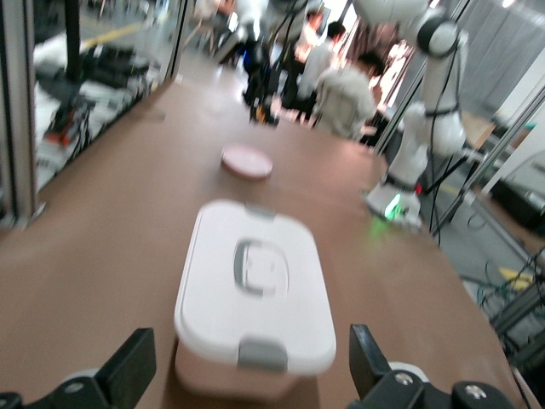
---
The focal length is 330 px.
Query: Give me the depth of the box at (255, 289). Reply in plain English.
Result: The box at (255, 289) sits 509 mm from the camera.
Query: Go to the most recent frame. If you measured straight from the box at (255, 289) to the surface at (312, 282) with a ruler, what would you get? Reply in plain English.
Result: Going straight from the box at (255, 289) to the surface at (312, 282) covers 111 mm.
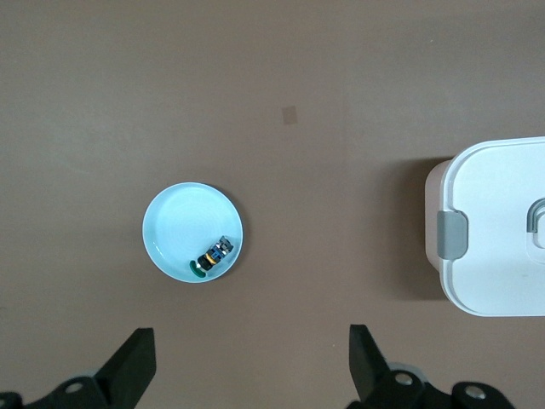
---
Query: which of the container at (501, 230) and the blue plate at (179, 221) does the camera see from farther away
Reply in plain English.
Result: Looking at the container at (501, 230) and the blue plate at (179, 221), the one further back is the blue plate.
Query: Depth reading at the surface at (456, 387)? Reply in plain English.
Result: The surface at (456, 387) is at a depth of 99 mm.
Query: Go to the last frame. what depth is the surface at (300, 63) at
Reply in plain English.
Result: The z-distance from the camera to the surface at (300, 63) is 563 mm.
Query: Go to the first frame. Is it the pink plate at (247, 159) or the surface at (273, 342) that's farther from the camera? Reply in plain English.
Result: Comparing how far the pink plate at (247, 159) and the surface at (273, 342) are from the camera, the farther is the pink plate at (247, 159).
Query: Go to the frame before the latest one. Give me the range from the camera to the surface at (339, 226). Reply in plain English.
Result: The camera's distance to the surface at (339, 226) comes out to 1066 mm.
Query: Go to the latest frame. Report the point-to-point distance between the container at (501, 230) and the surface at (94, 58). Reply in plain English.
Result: The straight-line distance between the container at (501, 230) and the surface at (94, 58) is 704 mm.
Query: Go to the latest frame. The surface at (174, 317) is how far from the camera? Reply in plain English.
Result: The camera sees the surface at (174, 317) at a depth of 639 mm.
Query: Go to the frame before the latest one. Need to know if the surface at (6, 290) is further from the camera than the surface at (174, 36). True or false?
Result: false
